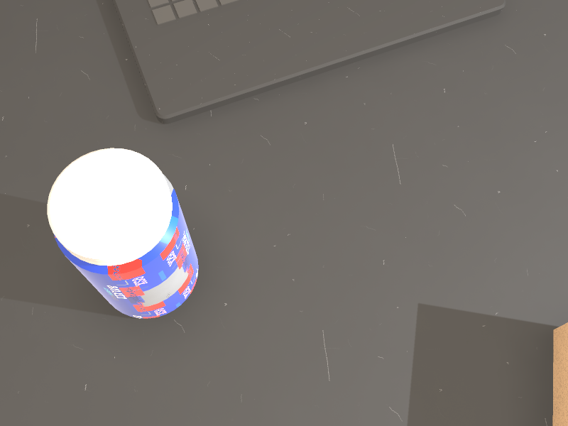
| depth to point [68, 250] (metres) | 0.354 |
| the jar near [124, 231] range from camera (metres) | 0.340 |
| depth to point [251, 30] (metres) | 0.540 |
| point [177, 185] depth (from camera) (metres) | 0.498 |
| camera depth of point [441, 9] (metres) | 0.552 |
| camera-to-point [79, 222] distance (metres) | 0.342 |
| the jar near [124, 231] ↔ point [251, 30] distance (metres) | 0.265 |
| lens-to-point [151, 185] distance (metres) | 0.351 |
